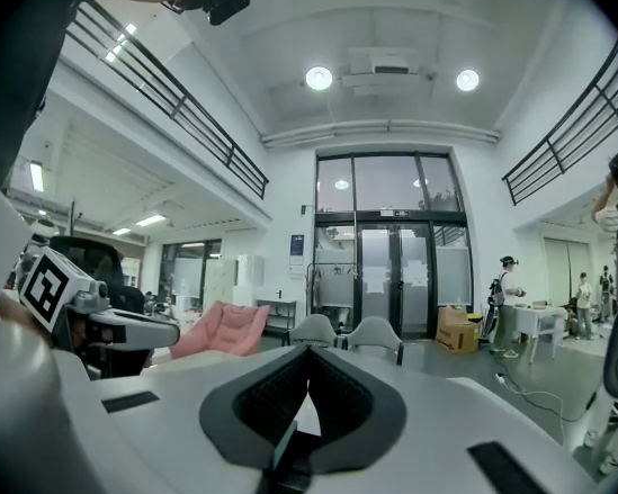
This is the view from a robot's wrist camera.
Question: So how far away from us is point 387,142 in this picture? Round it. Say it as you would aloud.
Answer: Twelve feet.

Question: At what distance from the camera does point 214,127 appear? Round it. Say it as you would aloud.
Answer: Eight feet.

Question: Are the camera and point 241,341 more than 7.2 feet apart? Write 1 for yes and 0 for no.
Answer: 0

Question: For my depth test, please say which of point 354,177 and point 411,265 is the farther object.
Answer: Point 354,177.

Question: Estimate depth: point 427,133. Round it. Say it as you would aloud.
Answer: Eleven feet.

